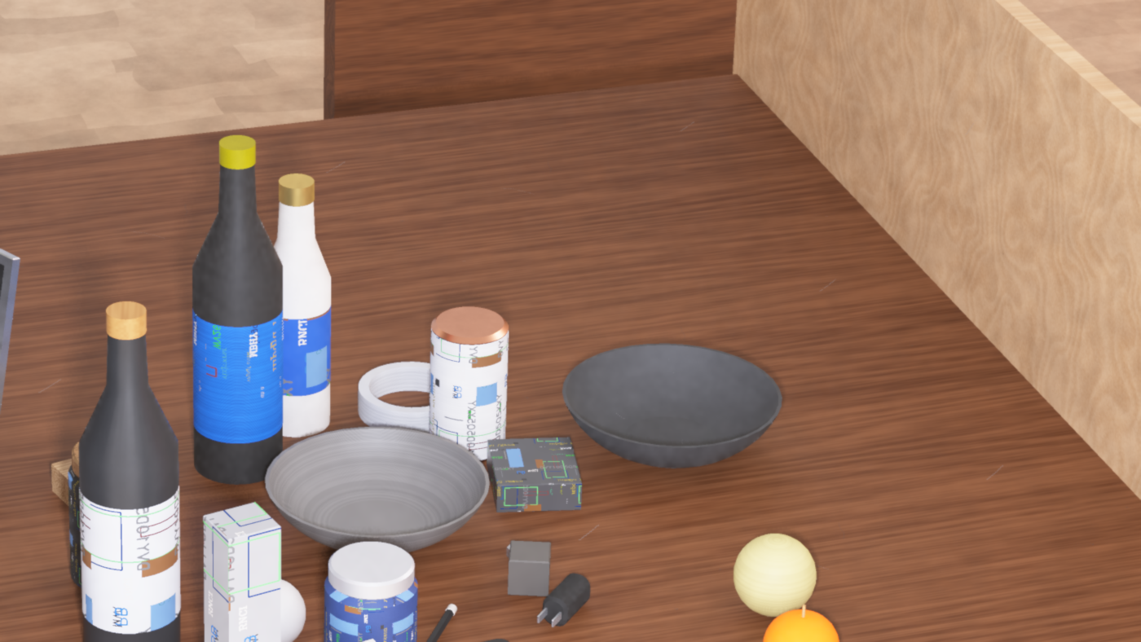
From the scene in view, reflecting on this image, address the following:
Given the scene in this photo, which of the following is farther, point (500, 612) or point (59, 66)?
point (59, 66)

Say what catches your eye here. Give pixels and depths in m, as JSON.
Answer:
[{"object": "bowl", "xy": [671, 403], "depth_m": 3.462}, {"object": "can", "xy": [469, 377], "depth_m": 3.326}]

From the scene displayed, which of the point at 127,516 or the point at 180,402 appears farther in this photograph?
the point at 180,402

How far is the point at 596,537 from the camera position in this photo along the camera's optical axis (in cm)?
326.6

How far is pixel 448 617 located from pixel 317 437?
0.25m

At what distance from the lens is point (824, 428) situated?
135.74 inches

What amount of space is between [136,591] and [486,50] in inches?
61.96

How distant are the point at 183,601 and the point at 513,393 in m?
0.45

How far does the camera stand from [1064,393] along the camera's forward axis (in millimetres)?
3472

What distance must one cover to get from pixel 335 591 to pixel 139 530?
0.525 feet

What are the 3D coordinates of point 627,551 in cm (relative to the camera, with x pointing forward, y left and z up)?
(324.8, -4.8, -19.1)

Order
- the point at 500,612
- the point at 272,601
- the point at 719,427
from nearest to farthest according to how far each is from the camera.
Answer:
the point at 272,601
the point at 500,612
the point at 719,427

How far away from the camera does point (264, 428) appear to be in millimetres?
3308

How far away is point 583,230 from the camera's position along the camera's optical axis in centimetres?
378.5

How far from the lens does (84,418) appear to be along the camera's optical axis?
11.209 ft

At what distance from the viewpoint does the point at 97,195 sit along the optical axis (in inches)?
150.23

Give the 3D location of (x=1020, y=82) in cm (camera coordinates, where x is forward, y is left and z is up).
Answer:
(347.9, -39.9, 21.1)

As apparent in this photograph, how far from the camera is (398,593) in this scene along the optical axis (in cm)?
295.5
